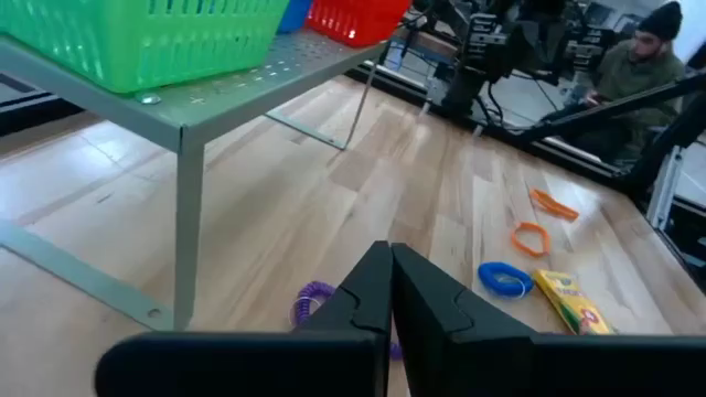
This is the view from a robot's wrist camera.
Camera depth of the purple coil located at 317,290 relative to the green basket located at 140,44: farther.
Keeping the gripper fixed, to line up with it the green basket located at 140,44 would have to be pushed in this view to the right.
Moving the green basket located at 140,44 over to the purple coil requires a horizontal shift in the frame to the right.
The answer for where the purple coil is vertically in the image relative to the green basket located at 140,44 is down.
